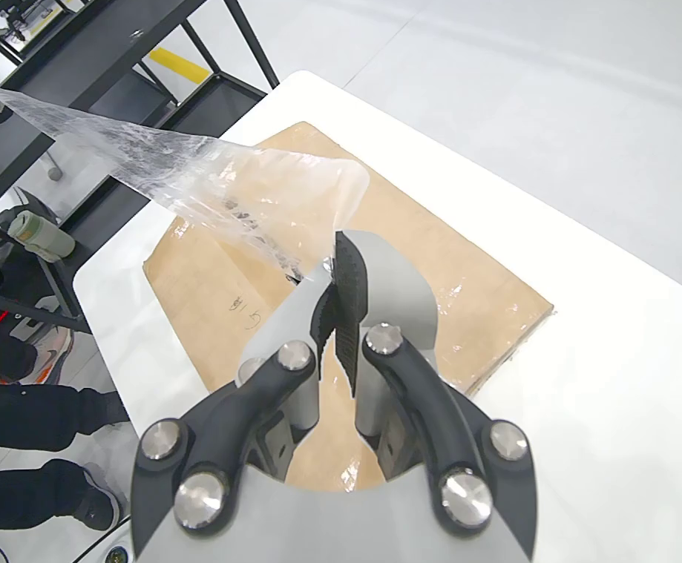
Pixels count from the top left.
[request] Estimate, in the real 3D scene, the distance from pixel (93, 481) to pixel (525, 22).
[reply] 2.19 metres
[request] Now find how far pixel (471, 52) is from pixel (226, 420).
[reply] 1.62 metres
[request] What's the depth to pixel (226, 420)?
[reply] 0.08 metres
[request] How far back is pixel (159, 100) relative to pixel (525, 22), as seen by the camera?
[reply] 0.31 metres
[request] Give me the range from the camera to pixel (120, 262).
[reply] 0.62 metres
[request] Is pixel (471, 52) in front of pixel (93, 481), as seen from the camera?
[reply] No
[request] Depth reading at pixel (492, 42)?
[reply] 1.29 metres
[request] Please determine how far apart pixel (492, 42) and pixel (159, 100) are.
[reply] 1.48 metres
